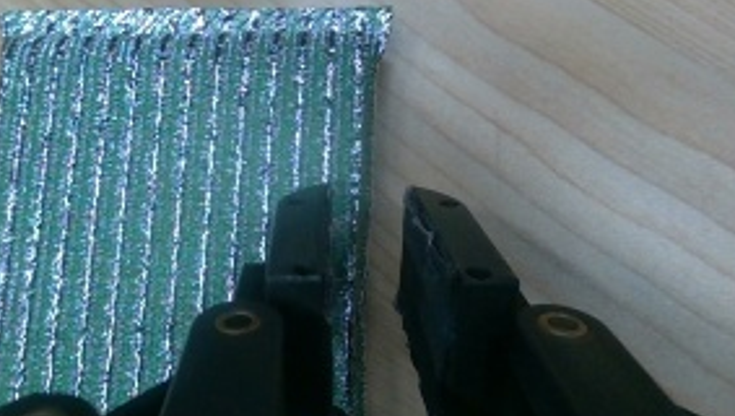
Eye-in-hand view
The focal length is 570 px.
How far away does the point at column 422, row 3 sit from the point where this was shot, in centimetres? Approximately 14.0 centimetres.
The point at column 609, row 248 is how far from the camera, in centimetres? Approximately 13.0 centimetres.
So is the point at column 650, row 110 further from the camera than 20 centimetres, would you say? No.
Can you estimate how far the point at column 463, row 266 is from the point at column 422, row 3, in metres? Approximately 0.085 metres.
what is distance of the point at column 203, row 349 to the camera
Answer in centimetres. Approximately 6.5 centimetres.
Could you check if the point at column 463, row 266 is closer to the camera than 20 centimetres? Yes.
